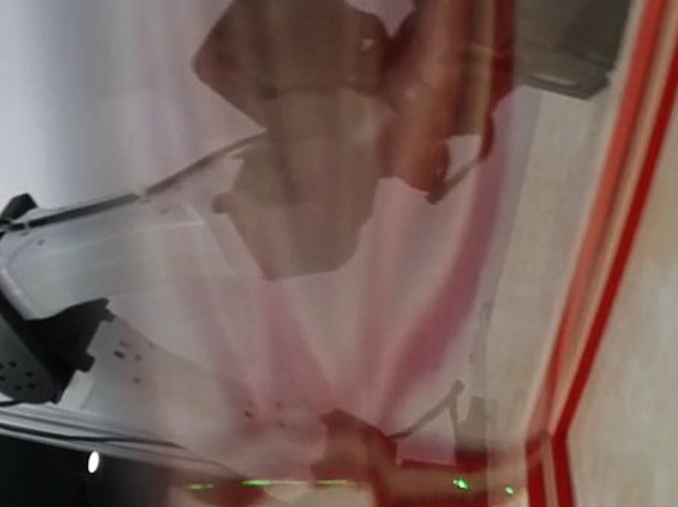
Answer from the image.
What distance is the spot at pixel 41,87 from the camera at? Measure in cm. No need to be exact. ~68 centimeters.
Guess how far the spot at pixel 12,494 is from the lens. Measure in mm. ~4428 millimeters.
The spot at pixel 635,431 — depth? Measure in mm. ~274 millimeters.
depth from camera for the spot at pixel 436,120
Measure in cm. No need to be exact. ~35 centimeters.
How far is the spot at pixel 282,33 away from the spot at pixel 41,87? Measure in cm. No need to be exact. ~42 centimeters.
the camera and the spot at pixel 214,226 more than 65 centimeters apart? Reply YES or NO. NO.
